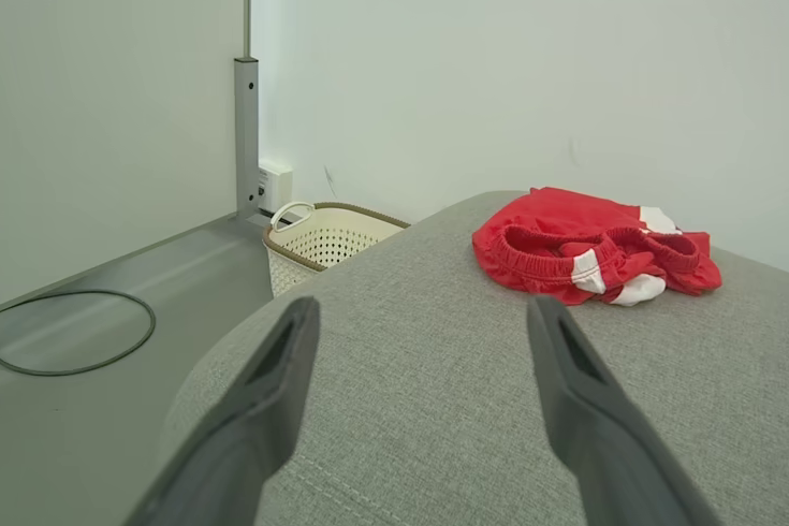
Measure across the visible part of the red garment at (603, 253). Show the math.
Real span ~ 19.0 cm
Opposite edges: (478, 229), (720, 277)
Span in pixels = sqrt((720 - 478)**2 + (277 - 229)**2) = 247 px
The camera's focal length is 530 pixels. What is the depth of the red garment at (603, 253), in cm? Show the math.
Depth = focal length * real span / span in pixels = 530 * 19.0 / 247 = 40.8 cm
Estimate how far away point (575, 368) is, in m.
0.082
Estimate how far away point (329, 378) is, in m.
0.313
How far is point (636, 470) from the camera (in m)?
0.066
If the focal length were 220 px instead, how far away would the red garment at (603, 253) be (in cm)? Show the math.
Depth = focal length * real span / span in pixels = 220 * 19.0 / 247 = 16.9 cm
